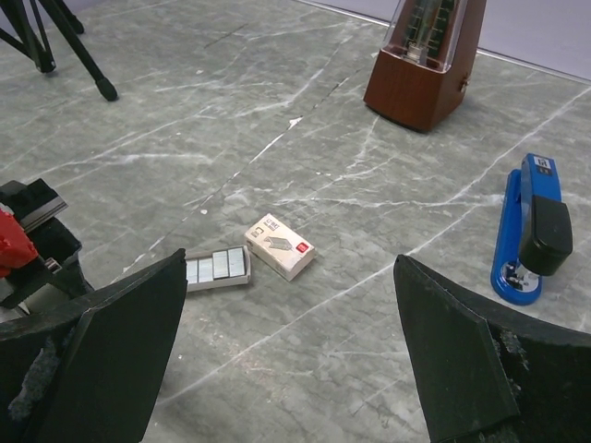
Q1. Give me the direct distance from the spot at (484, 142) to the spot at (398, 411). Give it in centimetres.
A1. 30.5

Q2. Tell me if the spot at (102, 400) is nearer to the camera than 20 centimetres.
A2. Yes

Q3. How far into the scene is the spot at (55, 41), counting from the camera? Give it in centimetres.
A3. 56.4

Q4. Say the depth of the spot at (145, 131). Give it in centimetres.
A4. 42.4

